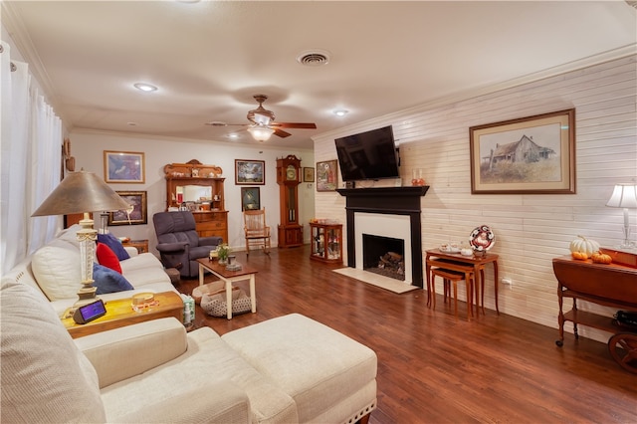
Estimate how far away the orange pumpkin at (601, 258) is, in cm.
242.3
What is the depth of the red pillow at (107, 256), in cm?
280.3
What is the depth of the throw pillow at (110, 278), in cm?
234.2
